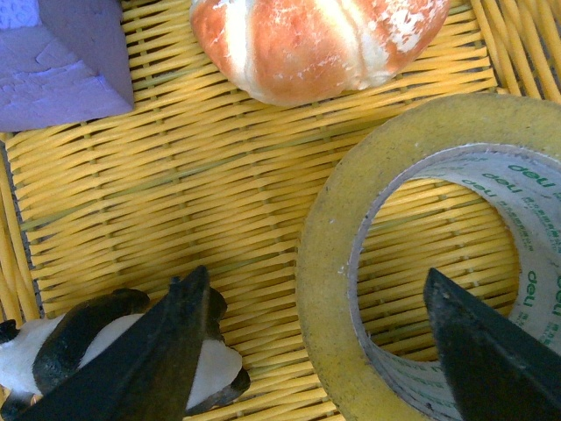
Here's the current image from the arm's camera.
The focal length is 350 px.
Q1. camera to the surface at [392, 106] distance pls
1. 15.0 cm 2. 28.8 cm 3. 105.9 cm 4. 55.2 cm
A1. 1

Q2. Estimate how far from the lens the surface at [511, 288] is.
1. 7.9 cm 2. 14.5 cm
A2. 2

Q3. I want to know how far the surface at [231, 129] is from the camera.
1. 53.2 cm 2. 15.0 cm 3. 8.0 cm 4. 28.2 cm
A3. 2

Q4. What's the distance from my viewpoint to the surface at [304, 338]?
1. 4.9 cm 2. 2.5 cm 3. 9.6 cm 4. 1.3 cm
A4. 3

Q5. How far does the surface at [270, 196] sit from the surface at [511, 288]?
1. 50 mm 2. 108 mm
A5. 2

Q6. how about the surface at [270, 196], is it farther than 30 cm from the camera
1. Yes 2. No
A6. 2

